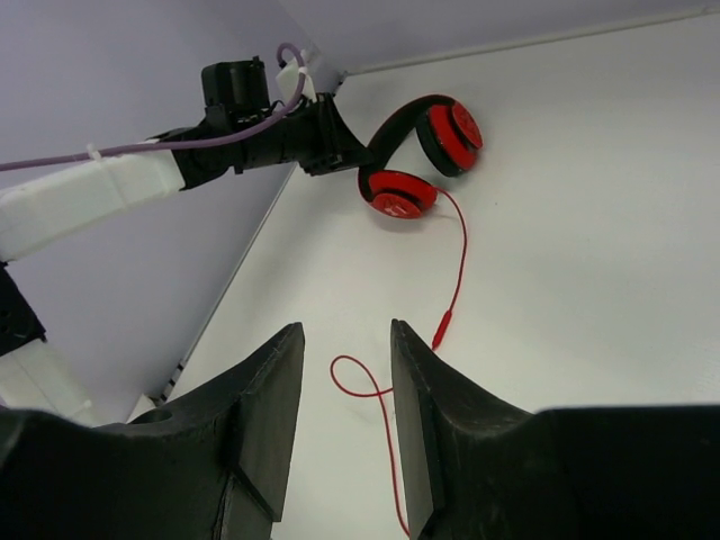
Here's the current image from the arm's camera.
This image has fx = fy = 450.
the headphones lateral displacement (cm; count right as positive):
10.4
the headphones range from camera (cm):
50.1
